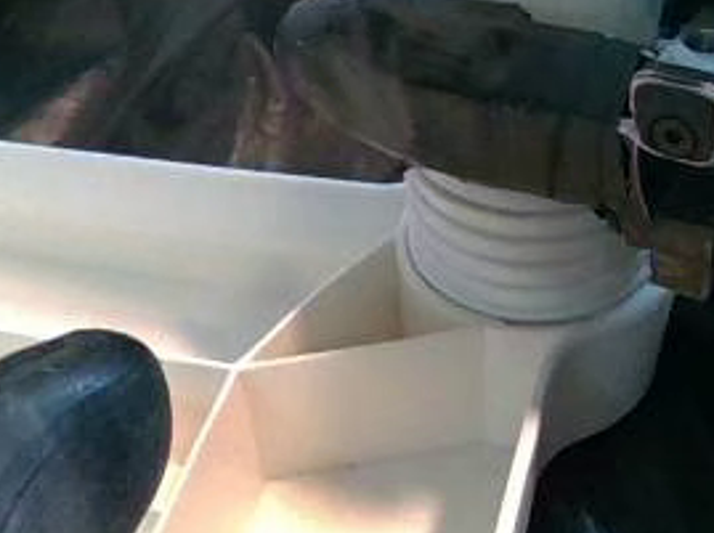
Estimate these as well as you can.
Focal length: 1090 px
From the camera's point of view, which is nearer: the spot at (311,38) or the spot at (115,242)? Answer in a sentence.

Weighing the spot at (311,38) against the spot at (115,242) for camera distance, the nearer is the spot at (311,38).

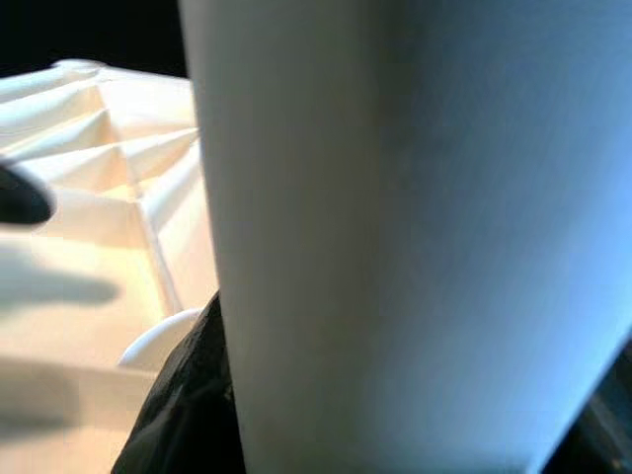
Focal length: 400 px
From the camera's point of view, which is nearer: the spot at (435,264) or the spot at (131,146)? Answer in a sentence.

Weighing the spot at (435,264) against the spot at (131,146) for camera distance, the nearer is the spot at (435,264).

